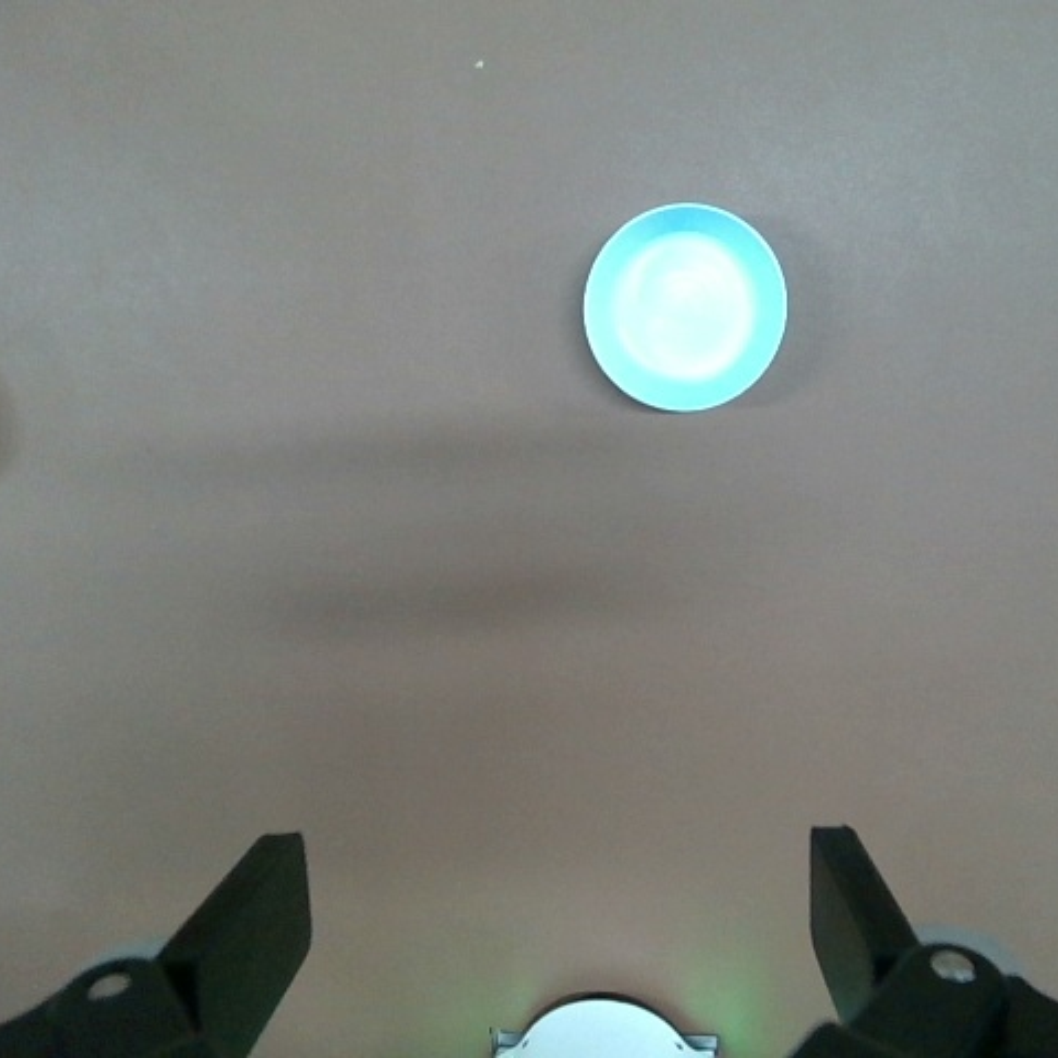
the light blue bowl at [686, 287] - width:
12.1 cm
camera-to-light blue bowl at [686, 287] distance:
53.4 cm
